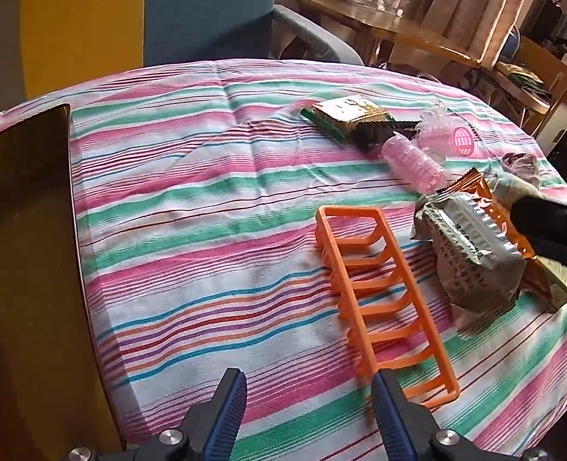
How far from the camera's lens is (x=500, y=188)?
0.269 m

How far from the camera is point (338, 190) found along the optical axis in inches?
10.06

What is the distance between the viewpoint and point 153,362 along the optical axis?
0.470 ft

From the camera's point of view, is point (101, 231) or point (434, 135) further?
point (434, 135)

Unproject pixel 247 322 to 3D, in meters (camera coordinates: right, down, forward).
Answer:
(-0.020, 0.049, 0.166)

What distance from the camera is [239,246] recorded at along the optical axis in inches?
7.98

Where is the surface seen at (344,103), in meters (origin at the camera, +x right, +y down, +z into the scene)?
(0.065, -0.146, 0.336)

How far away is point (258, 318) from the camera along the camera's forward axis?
169 millimetres

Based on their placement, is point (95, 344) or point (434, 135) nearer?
point (95, 344)

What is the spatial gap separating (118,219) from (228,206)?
0.080m

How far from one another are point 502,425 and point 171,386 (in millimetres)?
199

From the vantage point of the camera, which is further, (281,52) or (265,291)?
(281,52)

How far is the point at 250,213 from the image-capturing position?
223 millimetres

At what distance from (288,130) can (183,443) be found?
28.7cm

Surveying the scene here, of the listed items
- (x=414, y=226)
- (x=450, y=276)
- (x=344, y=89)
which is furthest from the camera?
(x=344, y=89)

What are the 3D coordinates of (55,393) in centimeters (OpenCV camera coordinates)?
(-12.5, 7.8, 12.2)

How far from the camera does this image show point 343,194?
253mm

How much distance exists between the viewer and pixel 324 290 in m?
0.187

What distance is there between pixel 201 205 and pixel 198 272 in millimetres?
58

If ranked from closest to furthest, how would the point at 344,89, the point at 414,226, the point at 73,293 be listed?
the point at 73,293 → the point at 414,226 → the point at 344,89

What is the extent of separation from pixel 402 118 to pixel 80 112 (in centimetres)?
38.5

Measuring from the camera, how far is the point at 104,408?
124mm

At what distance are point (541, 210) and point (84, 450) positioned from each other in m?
0.269
